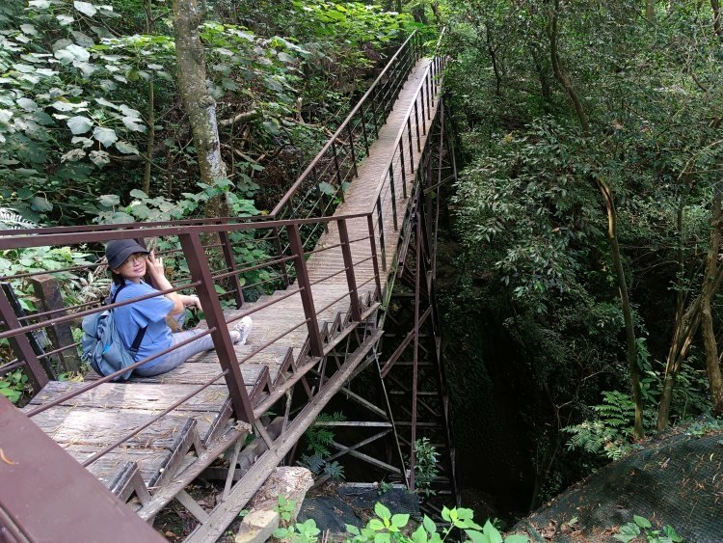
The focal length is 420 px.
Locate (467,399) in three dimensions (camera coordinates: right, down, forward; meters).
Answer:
(2.48, 3.01, 9.88)

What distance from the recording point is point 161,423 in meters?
1.98

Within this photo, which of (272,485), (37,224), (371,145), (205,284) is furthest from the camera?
(371,145)

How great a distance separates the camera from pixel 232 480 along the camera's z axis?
222cm

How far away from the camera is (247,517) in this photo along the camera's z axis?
2068 mm

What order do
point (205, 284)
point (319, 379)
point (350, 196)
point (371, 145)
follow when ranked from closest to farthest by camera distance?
1. point (205, 284)
2. point (319, 379)
3. point (350, 196)
4. point (371, 145)

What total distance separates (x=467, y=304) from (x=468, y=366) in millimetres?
1593

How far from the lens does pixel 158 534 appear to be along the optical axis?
0.64m

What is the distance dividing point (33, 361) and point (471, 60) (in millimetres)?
7442

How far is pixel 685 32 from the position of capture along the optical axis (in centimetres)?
395

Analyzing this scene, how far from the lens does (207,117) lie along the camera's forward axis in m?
4.48

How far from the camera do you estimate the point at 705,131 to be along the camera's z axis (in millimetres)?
3852

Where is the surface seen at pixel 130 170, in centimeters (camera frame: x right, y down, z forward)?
(-321, -141, 584)

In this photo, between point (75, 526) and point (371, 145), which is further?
point (371, 145)

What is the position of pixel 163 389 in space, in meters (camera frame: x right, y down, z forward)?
(-1.07, 0.64, 2.28)

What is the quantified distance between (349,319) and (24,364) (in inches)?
91.9

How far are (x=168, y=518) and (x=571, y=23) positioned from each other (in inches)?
235

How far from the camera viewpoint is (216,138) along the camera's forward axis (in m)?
4.62

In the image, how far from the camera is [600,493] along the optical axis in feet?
13.3

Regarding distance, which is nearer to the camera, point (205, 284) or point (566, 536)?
point (205, 284)

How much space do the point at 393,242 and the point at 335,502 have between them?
314 centimetres

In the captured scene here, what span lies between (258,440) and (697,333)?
8748 millimetres

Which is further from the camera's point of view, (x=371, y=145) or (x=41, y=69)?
(x=371, y=145)
